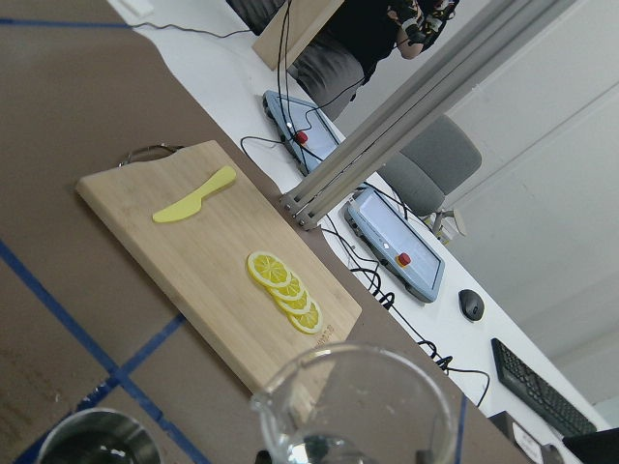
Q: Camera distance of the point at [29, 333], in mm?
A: 350
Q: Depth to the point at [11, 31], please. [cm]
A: 53.0
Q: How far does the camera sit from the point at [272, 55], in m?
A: 1.259
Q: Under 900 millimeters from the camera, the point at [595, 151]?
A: no
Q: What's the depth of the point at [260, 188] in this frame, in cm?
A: 67.4
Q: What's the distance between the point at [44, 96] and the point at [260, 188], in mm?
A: 295
